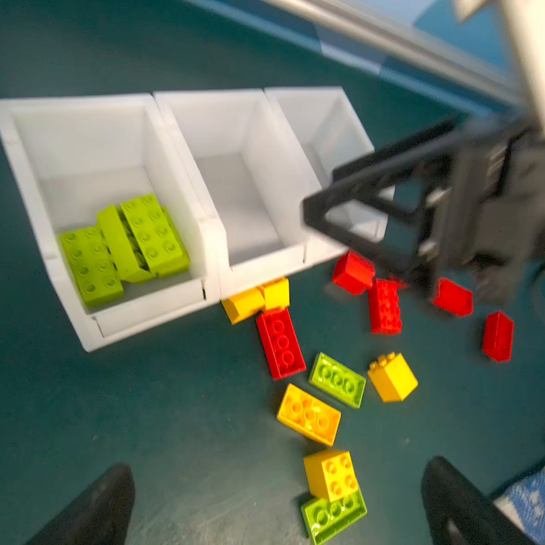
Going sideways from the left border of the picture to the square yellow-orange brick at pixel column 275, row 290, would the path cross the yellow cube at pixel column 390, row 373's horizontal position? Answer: no
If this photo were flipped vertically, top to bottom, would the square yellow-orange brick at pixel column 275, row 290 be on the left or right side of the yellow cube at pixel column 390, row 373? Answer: left
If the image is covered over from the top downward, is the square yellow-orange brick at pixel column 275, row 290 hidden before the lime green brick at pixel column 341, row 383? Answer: yes
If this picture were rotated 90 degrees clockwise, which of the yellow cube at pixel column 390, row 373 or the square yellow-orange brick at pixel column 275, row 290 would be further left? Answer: the yellow cube
